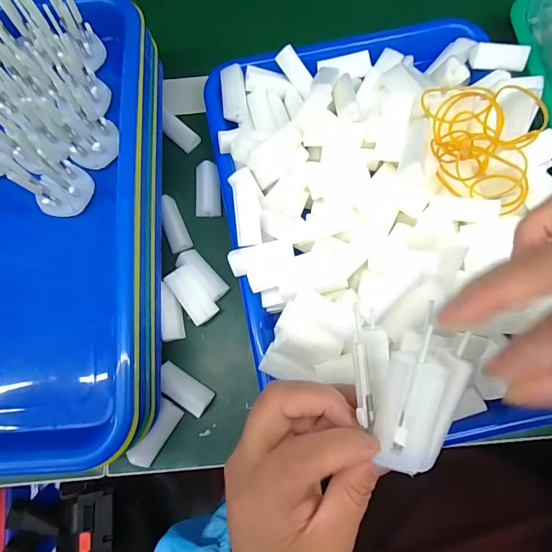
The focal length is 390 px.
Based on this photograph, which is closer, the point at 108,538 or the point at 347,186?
the point at 347,186

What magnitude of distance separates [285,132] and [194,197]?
9.6 cm

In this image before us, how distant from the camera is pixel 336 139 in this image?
311 millimetres

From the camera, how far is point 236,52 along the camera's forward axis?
882mm

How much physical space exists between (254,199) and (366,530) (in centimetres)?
26.4

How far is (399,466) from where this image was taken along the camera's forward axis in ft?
0.564

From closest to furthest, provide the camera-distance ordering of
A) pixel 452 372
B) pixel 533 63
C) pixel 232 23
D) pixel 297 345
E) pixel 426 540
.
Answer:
pixel 452 372
pixel 297 345
pixel 426 540
pixel 533 63
pixel 232 23

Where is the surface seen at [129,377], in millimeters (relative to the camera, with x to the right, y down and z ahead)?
(-86, 60, 231)

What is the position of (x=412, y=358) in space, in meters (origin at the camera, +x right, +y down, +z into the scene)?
(0.056, 0.034, 0.161)

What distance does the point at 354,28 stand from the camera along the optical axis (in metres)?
0.838

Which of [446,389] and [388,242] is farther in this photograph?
[388,242]

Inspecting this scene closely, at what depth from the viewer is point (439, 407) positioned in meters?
0.160

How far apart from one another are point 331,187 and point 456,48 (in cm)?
16.4

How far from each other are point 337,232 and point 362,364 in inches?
5.58

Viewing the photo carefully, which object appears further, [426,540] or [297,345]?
[426,540]

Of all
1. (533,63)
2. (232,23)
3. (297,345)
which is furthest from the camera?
(232,23)

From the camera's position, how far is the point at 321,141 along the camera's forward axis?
30.9 cm

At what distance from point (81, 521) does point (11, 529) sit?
0.123m

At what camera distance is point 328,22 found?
0.845 m

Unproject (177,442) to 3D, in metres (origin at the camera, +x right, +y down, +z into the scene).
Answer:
(-0.074, 0.125, 0.294)

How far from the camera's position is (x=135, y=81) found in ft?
0.919

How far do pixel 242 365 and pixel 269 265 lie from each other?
9.1 centimetres

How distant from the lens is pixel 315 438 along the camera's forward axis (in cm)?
16.3
